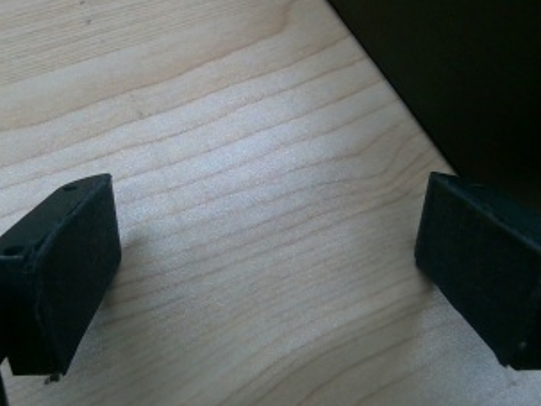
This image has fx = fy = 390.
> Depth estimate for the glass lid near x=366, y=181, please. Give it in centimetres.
can't see any glass lid
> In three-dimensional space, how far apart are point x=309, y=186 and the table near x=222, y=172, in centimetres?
2.5
